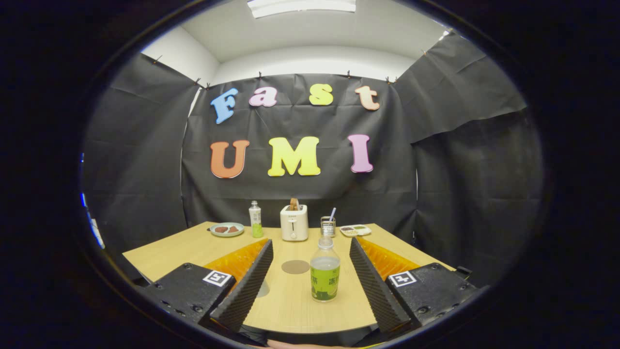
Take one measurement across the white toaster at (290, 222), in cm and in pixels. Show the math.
Real size: about 12.8 cm
Edge pixels: (280, 223), (307, 222)
Apparent size = sqrt((307 - 280)^2 + (223 - 222)^2) = 27 px
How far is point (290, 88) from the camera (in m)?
1.058
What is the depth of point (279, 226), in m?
0.967
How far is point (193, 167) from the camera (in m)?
0.931
